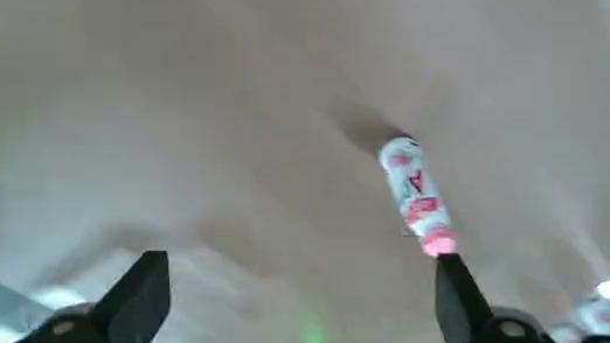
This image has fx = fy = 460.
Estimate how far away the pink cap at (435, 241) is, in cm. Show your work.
Real size ≈ 4.5 cm
Opposite edges: (422, 245), (455, 237)
Size in pixels = sqrt((455 - 422)^2 + (245 - 237)^2) = 34 px
Distance = focal length * real size / size in pixels = 460 * 4.5 / 34 = 60.9 cm
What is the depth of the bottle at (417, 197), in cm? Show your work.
Real size ≈ 5.8 cm
Opposite edges: (398, 205), (436, 190)
Size in pixels = sqrt((436 - 398)^2 + (205 - 190)^2) = 41 px
Distance = focal length * real size / size in pixels = 460 * 5.8 / 41 = 65.1 cm
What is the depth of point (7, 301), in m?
0.808
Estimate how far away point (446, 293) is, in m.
0.124
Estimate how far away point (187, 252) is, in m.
0.823
